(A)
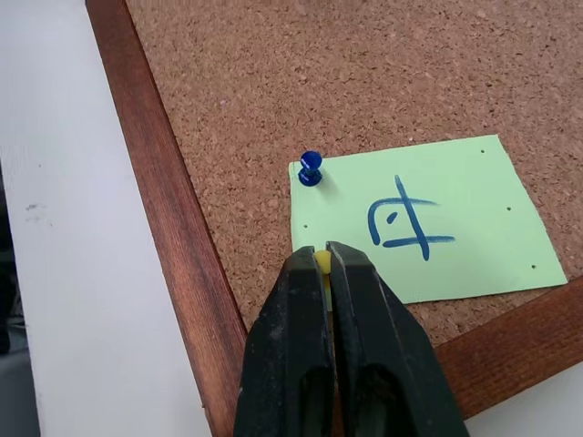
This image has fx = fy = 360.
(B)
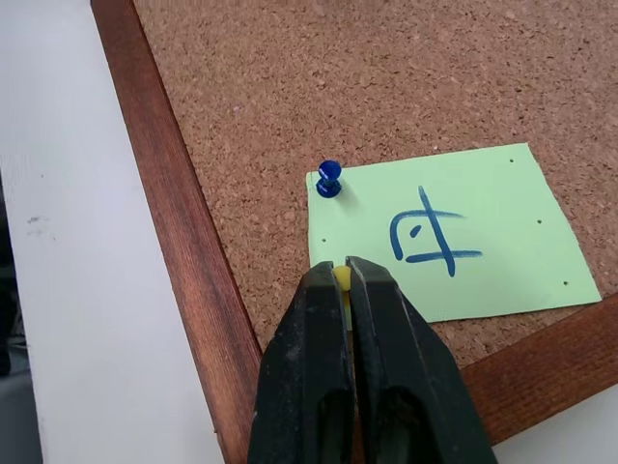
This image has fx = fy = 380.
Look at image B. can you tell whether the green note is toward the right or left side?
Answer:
right
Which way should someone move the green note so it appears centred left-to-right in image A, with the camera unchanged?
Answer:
left
